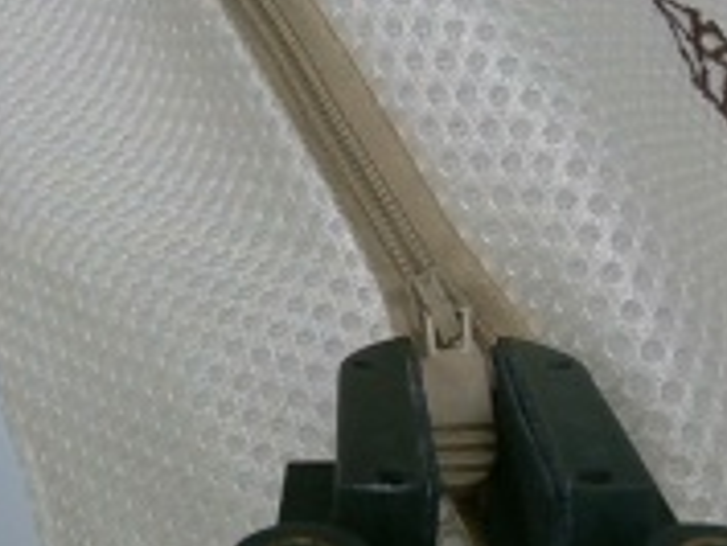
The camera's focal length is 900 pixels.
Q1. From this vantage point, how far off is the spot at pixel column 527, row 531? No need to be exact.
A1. 8 cm

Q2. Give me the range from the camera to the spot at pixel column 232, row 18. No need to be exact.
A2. 12 cm

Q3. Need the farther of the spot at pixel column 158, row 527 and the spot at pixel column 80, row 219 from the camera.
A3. The spot at pixel column 80, row 219

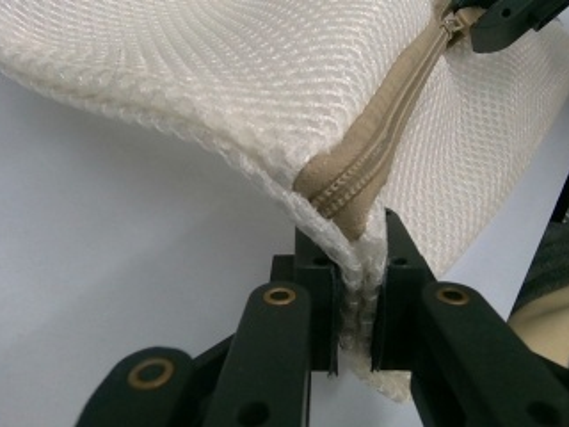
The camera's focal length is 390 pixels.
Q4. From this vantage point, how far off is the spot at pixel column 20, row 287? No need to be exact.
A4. 10 cm

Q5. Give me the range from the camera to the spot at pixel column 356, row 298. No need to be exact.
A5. 8 cm

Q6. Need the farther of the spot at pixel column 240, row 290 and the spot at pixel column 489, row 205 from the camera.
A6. The spot at pixel column 489, row 205

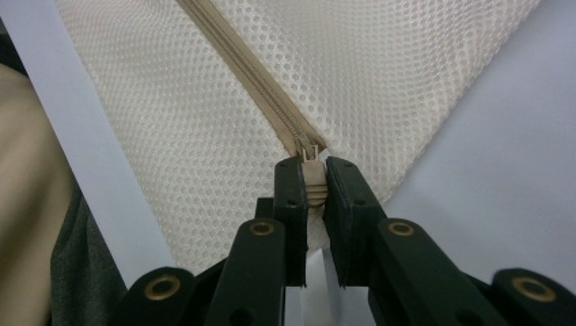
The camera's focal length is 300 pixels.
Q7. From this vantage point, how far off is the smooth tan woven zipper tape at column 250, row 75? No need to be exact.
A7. 12 cm

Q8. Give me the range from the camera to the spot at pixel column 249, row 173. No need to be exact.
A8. 11 cm

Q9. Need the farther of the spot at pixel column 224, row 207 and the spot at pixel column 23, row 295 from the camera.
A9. The spot at pixel column 23, row 295

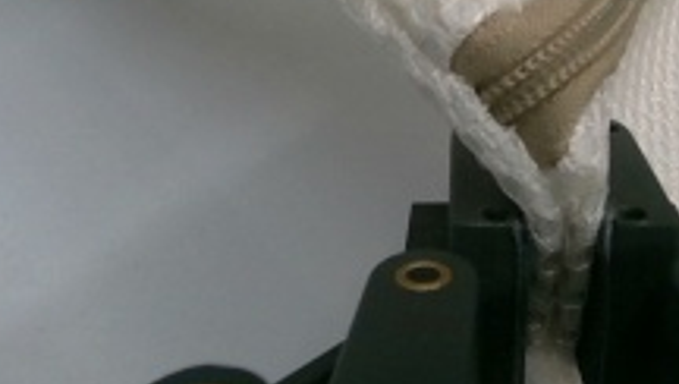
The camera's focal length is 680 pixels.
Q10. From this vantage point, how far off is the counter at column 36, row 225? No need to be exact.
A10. 11 cm

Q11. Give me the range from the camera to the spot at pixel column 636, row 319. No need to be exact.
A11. 7 cm

